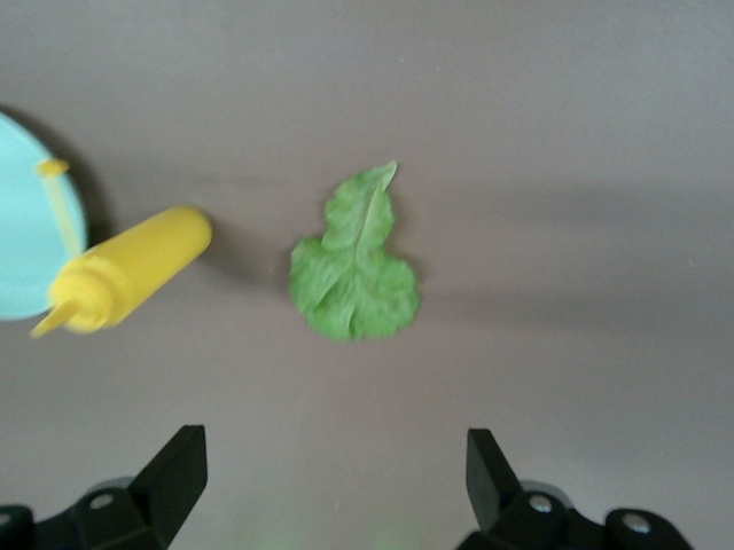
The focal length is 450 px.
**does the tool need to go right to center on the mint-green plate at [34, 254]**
Nope.

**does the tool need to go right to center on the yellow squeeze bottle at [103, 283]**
Nope.

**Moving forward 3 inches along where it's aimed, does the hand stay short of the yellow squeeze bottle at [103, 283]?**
Yep.

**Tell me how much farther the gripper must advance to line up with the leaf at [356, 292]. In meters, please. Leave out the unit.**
0.245

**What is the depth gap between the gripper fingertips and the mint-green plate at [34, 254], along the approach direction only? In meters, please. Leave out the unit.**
0.260

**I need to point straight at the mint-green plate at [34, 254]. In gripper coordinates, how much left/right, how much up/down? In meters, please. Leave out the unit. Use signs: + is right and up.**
-0.302, 0.051

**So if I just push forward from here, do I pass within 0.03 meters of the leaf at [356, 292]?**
Yep.

